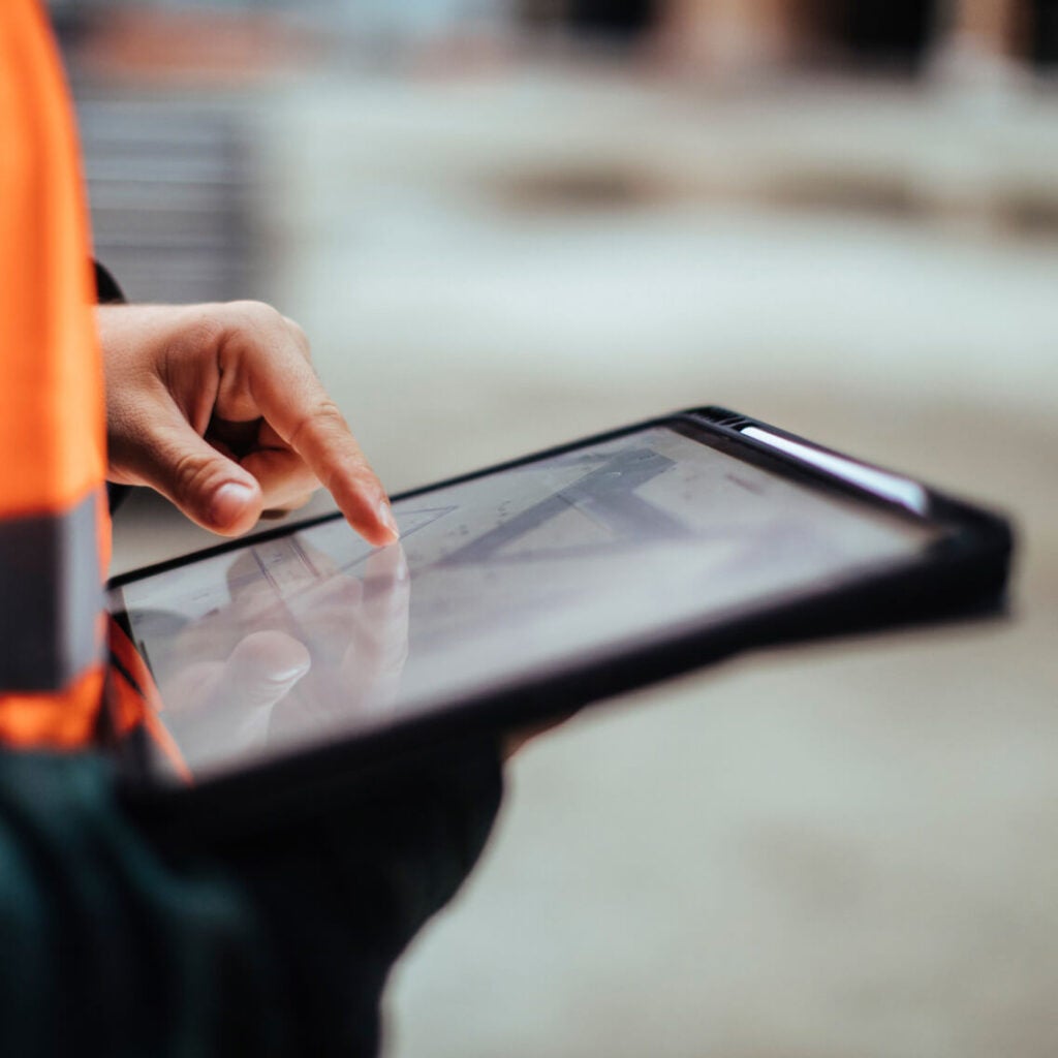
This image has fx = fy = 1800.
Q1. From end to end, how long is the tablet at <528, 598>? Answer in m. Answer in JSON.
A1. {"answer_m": 0.245}

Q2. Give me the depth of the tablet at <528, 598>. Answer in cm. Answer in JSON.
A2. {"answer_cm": 51.1}

